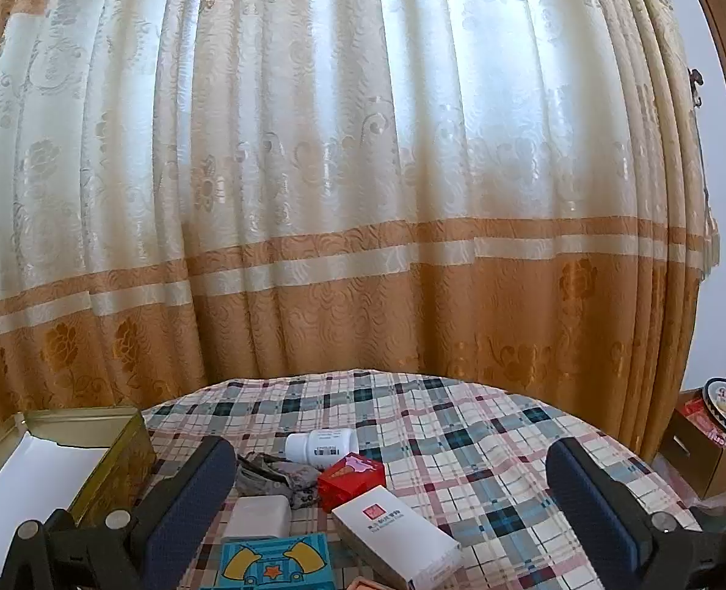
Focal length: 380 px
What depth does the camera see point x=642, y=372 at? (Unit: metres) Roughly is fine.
around 0.54 metres
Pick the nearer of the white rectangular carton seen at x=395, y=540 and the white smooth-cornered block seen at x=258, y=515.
the white rectangular carton
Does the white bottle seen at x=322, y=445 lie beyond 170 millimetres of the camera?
yep
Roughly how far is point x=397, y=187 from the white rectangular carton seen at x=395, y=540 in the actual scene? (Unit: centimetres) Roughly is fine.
around 40 centimetres
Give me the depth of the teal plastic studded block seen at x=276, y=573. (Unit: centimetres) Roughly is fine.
around 15 centimetres
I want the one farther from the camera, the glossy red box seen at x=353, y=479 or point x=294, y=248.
point x=294, y=248
